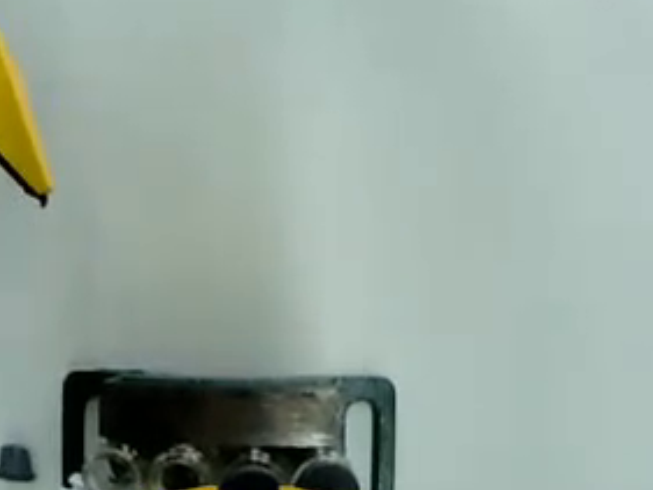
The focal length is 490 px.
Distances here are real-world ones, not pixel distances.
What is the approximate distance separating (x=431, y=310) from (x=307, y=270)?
0.057 metres

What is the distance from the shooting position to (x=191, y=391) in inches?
5.98

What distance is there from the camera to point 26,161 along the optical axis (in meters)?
0.106

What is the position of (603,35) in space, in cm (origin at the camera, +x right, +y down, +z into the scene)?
(19.5, -14.0, 27.9)

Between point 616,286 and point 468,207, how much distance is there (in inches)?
3.78

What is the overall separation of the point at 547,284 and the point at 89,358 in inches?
8.44

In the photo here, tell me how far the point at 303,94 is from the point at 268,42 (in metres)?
0.036

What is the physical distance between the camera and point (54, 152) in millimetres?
212

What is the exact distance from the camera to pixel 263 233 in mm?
214

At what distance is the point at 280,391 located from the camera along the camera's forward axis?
0.511 feet

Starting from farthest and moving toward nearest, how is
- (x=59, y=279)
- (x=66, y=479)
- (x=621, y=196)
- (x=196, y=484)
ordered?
(x=621, y=196) → (x=59, y=279) → (x=66, y=479) → (x=196, y=484)

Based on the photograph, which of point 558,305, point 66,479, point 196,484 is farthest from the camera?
point 558,305

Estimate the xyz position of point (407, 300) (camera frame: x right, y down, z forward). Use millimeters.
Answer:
(36, 24, 215)

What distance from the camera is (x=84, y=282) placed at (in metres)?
0.198

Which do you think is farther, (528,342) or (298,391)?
(528,342)

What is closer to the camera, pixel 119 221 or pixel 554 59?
pixel 119 221

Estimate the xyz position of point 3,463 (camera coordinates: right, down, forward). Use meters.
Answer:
(-0.135, 0.095, 0.164)

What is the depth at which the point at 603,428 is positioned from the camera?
0.692 ft

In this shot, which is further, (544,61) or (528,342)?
(544,61)

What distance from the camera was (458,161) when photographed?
0.774 ft

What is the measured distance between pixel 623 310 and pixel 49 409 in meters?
0.285

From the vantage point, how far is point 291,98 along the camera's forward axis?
0.767ft

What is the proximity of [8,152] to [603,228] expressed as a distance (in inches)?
10.49
